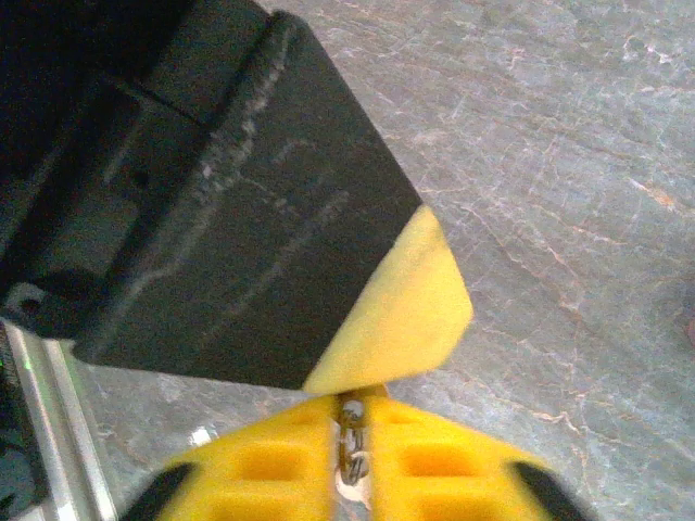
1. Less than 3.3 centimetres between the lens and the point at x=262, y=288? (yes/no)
No
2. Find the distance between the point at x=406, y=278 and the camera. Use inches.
The point at x=406, y=278 sits about 3 inches away.
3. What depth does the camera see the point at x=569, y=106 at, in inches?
It's about 12 inches away.
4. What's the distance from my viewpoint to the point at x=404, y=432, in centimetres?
Approximately 7 centimetres.
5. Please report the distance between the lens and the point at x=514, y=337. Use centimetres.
Somewhere near 26 centimetres.
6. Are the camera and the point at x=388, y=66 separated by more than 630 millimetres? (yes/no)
No
